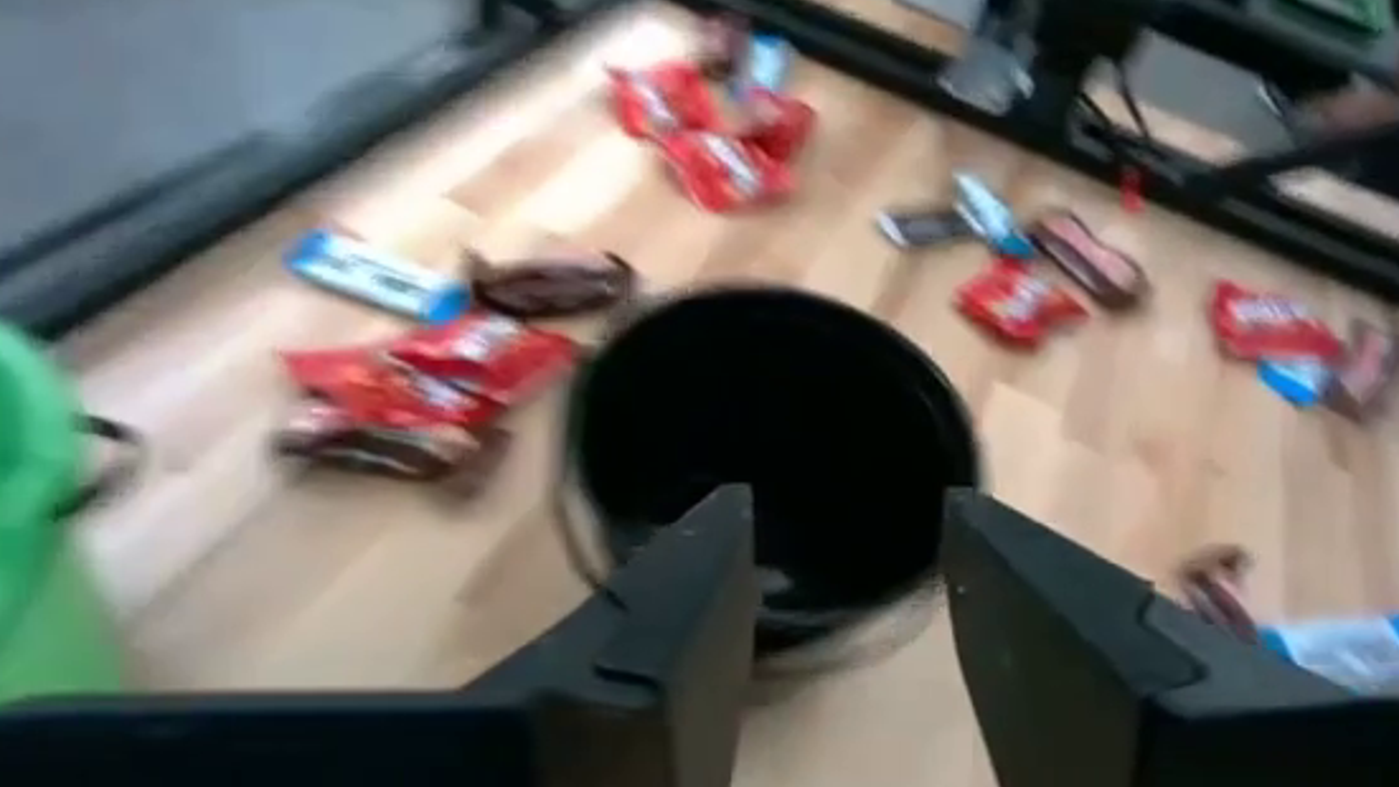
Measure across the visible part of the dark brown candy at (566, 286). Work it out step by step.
Physical size ≈ 8.5 cm
Endpoints: (470, 286), (633, 286)
Apparent size = 633 - 470 = 163 px
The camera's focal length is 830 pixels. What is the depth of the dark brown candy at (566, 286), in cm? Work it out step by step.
Depth = focal length · physical size / apparent size = 830 · 8.5 / 163 = 43.3 cm
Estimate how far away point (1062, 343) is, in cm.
52.7
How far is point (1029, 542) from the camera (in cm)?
8.7
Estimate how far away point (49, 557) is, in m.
0.190
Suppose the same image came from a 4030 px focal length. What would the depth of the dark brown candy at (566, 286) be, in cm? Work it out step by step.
Depth = focal length · physical size / apparent size = 4030 · 8.5 / 163 = 210.2 cm
